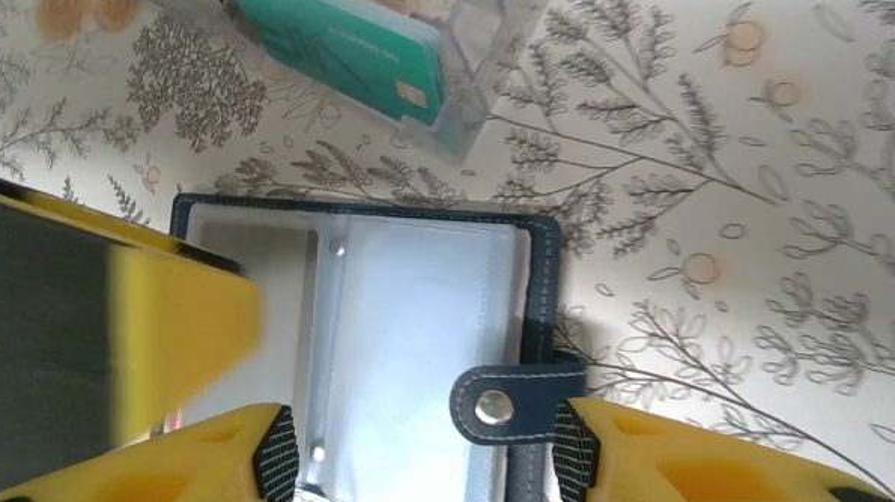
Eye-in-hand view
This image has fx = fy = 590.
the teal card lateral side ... left
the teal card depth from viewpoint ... 18.9 cm
